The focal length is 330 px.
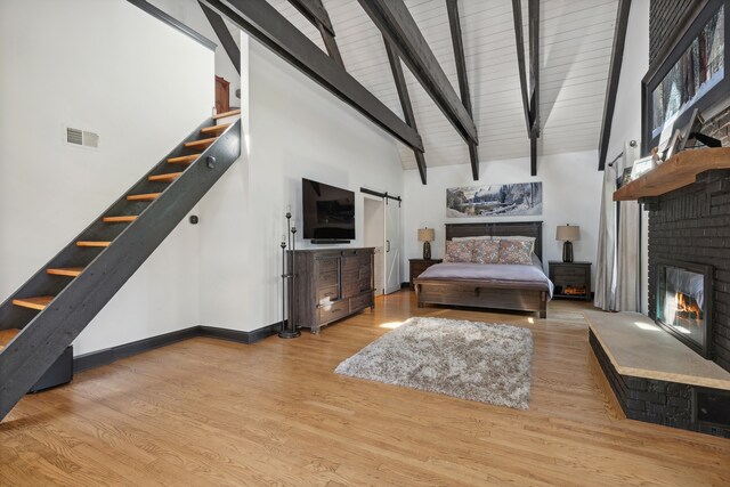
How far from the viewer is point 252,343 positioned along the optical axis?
11.7ft

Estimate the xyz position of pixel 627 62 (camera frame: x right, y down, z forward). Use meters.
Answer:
(3.42, -2.36, 4.34)

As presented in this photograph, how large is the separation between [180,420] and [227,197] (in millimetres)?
2327

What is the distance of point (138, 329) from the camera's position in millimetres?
3258

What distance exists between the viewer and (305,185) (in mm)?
4234

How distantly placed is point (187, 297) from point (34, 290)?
1378 millimetres

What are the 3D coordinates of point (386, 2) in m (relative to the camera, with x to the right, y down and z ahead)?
(0.18, -2.06, 2.86)

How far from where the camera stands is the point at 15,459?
1.67m

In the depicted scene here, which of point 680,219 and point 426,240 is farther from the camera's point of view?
point 426,240

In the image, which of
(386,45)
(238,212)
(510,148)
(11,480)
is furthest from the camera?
(510,148)

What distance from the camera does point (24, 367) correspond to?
5.81 ft

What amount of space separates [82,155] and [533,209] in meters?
6.94

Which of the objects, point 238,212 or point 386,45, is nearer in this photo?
point 238,212

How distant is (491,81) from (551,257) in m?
3.49

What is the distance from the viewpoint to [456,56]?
4848mm

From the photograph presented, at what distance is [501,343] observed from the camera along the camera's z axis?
342 cm

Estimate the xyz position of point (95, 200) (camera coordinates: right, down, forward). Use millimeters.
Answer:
(-2415, -388, 2988)

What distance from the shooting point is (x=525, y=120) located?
6.01m

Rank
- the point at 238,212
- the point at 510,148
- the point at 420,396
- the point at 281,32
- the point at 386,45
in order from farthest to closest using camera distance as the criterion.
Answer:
the point at 510,148
the point at 386,45
the point at 238,212
the point at 281,32
the point at 420,396

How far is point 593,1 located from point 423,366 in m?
4.96

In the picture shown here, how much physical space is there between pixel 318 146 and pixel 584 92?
14.3 ft

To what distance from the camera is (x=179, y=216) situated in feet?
9.27

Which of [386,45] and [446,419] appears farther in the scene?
[386,45]
